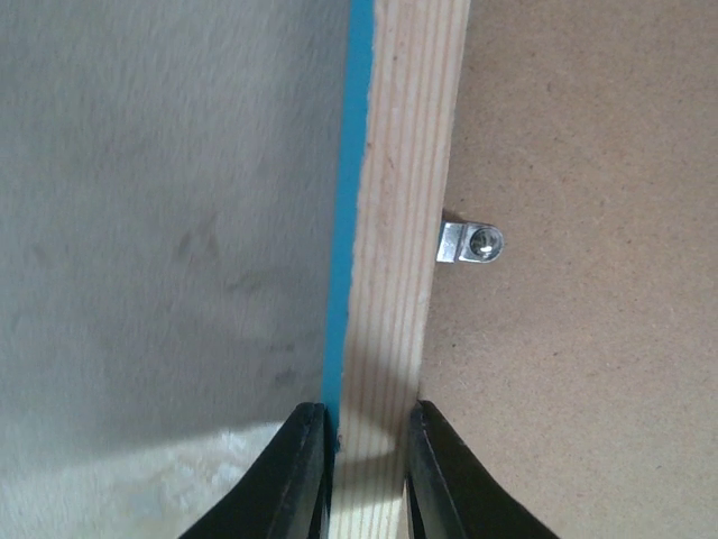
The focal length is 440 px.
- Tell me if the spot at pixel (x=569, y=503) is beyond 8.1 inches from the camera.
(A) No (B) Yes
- A
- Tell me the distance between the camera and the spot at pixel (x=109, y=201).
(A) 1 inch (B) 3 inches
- B
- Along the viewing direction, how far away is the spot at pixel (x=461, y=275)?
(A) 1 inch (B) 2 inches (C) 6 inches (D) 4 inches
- D
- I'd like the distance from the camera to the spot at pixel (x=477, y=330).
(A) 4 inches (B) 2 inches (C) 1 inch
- A
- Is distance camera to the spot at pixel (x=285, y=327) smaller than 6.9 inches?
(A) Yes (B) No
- A
